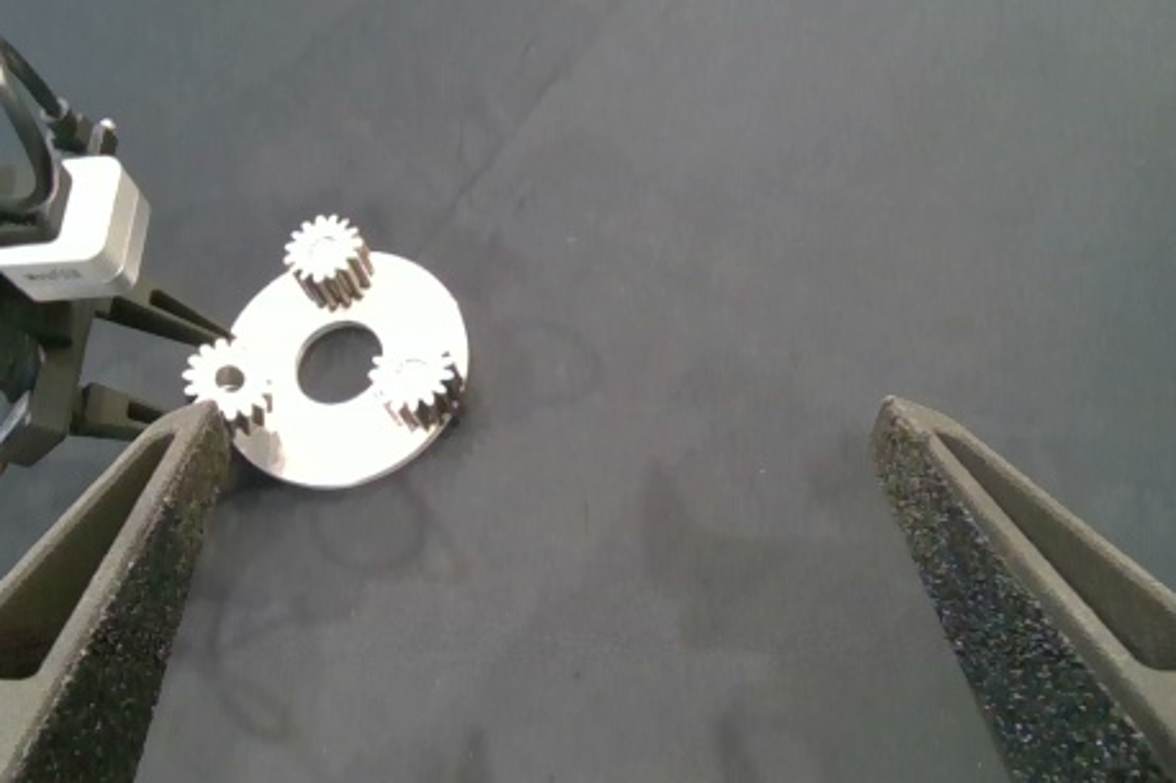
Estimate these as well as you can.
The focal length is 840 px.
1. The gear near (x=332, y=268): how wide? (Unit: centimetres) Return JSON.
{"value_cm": 4.7}
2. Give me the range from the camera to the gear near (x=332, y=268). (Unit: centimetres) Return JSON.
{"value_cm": 42.6}
